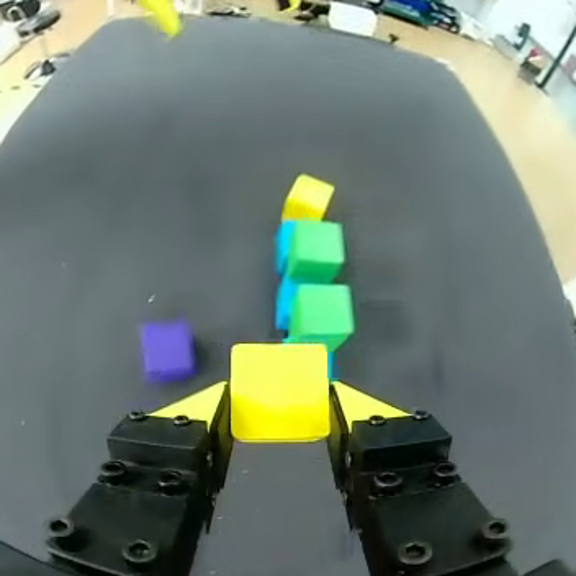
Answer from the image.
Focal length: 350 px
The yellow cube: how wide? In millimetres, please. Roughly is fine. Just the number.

28

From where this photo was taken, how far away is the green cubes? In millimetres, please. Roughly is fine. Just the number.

190

